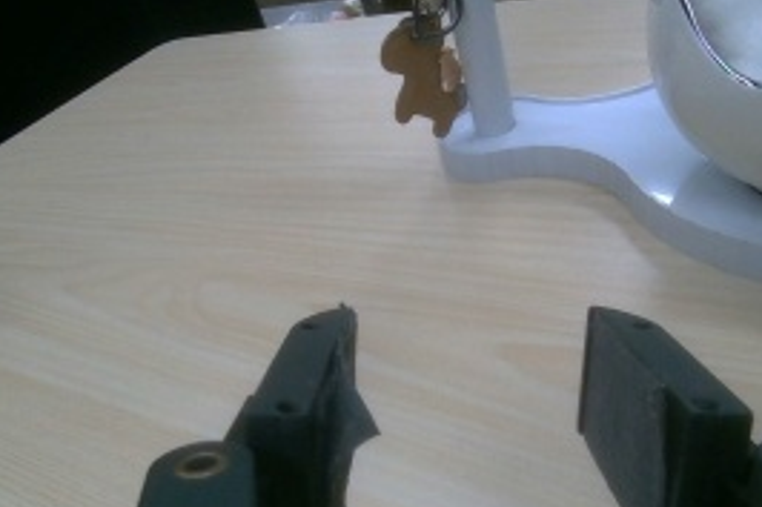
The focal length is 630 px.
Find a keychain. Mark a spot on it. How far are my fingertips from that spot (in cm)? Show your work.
Where the fingertips would meet: at (463, 351), depth ≈ 11.2 cm
Keychain: at (416, 55), depth ≈ 27.1 cm
Ahead = object depth - fingertip depth = 27.1 - 11.2 = 15.9 cm
Right of the fingertips ≈ -0.8 cm
Down from the fingertips ≈ -11.9 cm
Distance = √(ahead² + right² + down²) = √(15.9² + (-0.8)² + (-11.9)²) = 19.9 cm
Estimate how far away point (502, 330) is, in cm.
21.8
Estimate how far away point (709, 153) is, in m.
0.199
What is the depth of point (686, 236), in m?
0.217
